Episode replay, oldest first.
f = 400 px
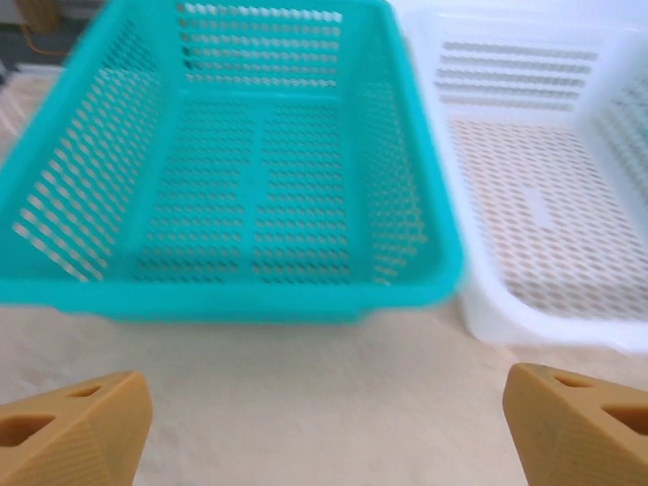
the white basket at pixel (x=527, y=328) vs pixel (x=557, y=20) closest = white basket at pixel (x=527, y=328)
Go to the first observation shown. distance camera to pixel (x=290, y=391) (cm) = 26.6
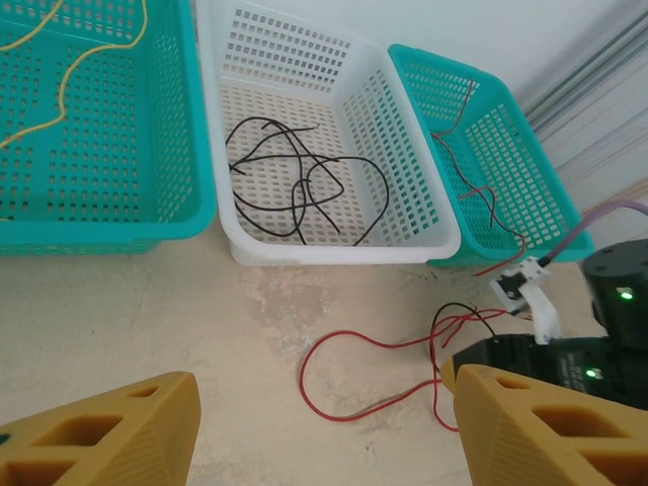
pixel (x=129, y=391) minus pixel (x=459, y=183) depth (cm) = -58.0
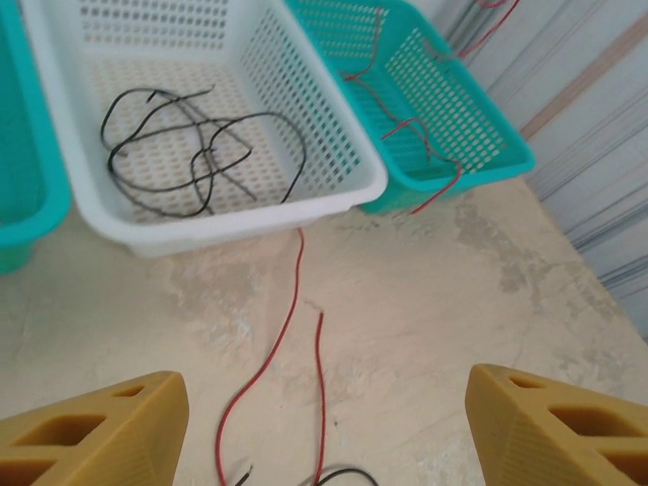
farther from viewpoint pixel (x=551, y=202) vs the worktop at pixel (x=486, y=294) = pixel (x=551, y=202)
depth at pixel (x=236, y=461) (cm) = 30.4
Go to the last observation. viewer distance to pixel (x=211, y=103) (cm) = 48.1
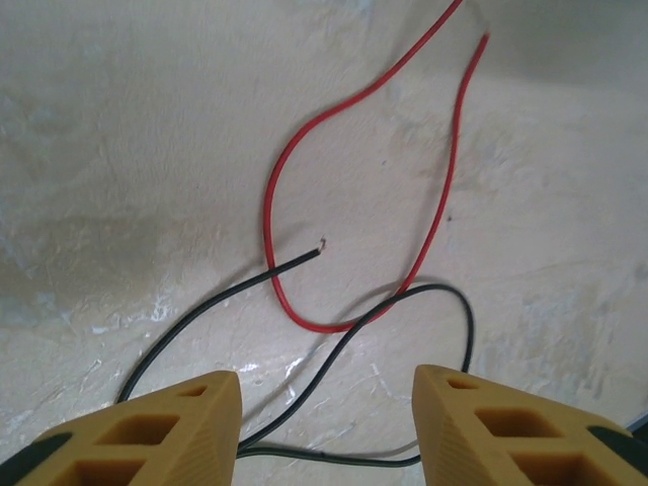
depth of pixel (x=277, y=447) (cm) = 17.9
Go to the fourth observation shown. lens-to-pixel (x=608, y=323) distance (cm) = 29.7
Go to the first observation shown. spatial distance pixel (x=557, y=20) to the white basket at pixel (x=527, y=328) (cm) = 36.4
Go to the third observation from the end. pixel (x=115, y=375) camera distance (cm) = 32.1
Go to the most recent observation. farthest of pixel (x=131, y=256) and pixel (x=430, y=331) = pixel (x=430, y=331)
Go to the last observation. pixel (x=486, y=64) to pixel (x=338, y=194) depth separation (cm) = 3.6
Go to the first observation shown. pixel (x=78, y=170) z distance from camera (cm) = 27.7
